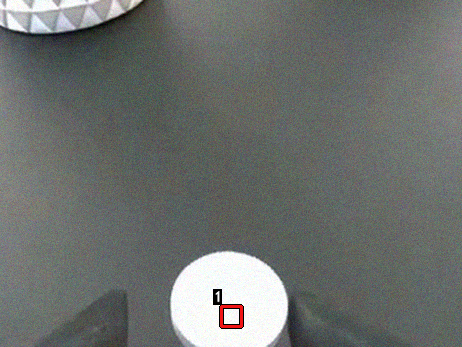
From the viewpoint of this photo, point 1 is 0.101 m away.
